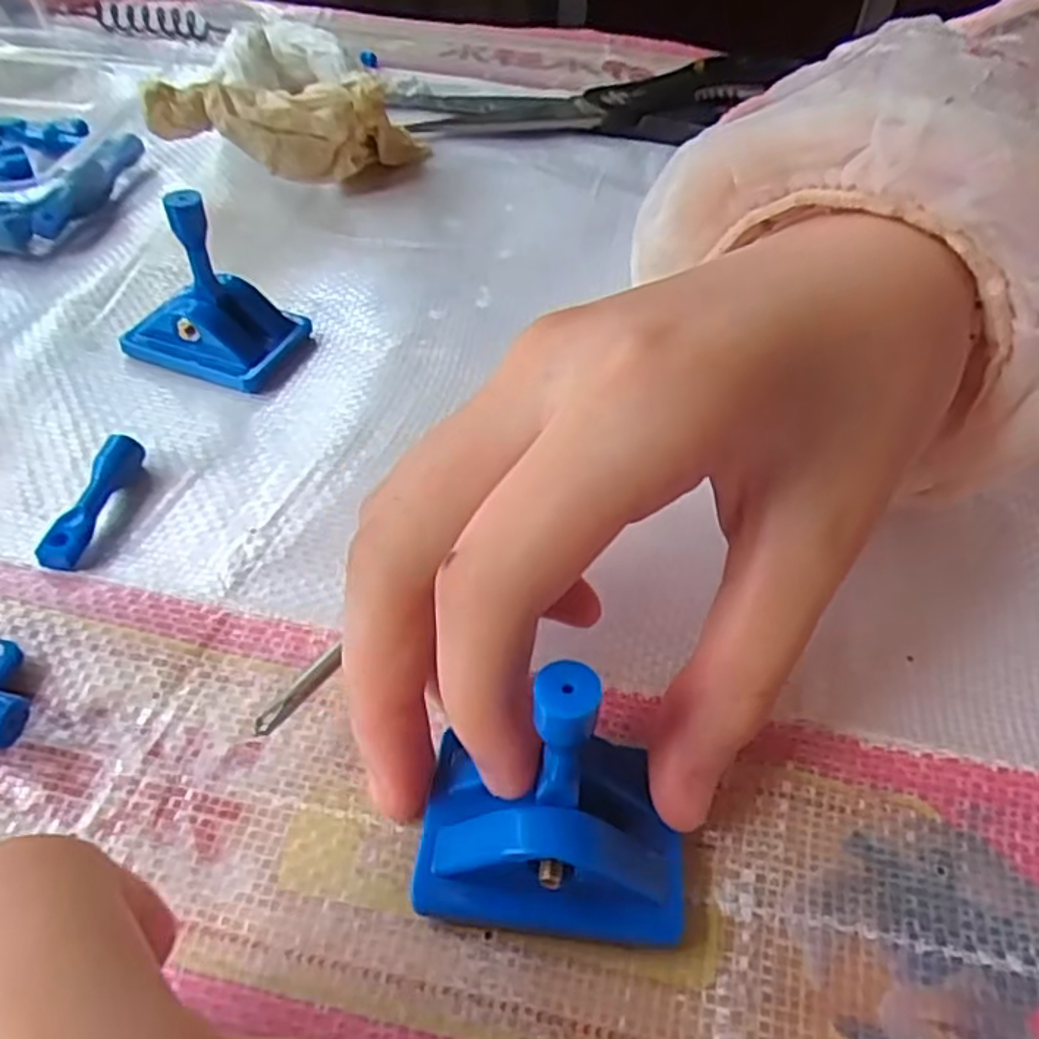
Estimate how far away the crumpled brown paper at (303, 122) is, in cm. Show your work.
Endpoints: (154, 134), (399, 127)
Real size: about 9.0 cm
Size in pixels = sqrt((399 - 154)^2 + (134 - 127)^2) = 245 px
Focal length: about 840 px
Depth = focal length * real size / size in pixels = 840 * 9.0 / 245 = 30.9 cm
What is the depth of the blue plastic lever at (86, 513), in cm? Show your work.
Endpoints: (135, 439), (48, 569)
Real size: about 3.6 cm
Size in pixels = sqrt((135 - 48)^2 + (569 - 439)^2) = 156 px
Depth = focal length * real size / size in pixels = 840 * 3.6 / 156 = 19.4 cm
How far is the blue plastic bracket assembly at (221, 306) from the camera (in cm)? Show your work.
Endpoints: (136, 324), (290, 369)
Real size: about 4.4 cm
Size in pixels = sqrt((290 - 136)^2 + (369 - 324)^2) = 160 px
Depth = focal length * real size / size in pixels = 840 * 4.4 / 160 = 23.1 cm
